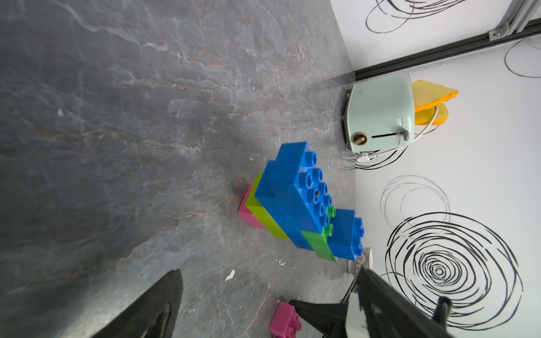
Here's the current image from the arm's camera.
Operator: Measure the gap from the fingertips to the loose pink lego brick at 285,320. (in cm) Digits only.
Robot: 17.2
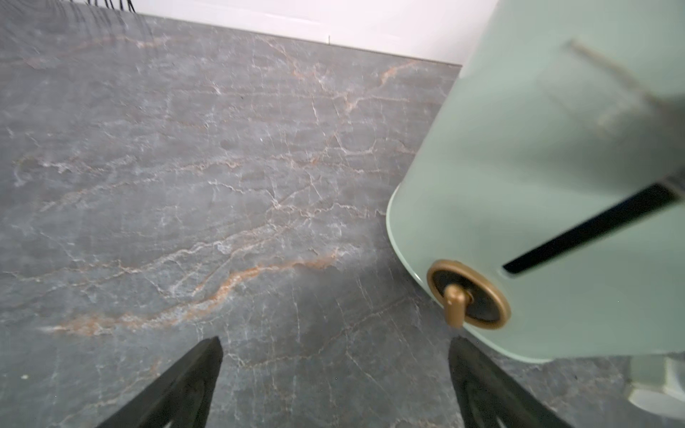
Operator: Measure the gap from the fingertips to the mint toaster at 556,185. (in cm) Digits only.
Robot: 8.9
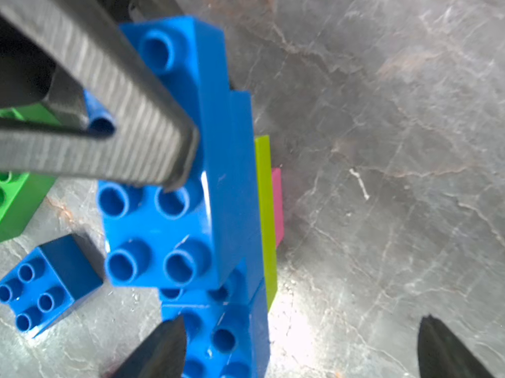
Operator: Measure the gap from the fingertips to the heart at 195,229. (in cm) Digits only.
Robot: 4.3
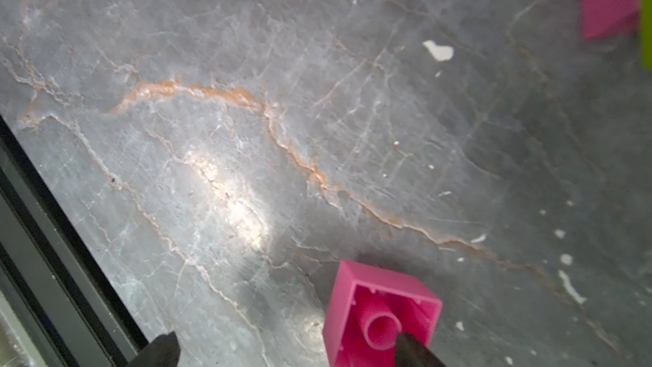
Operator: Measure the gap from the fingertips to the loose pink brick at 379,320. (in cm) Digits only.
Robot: 3.4
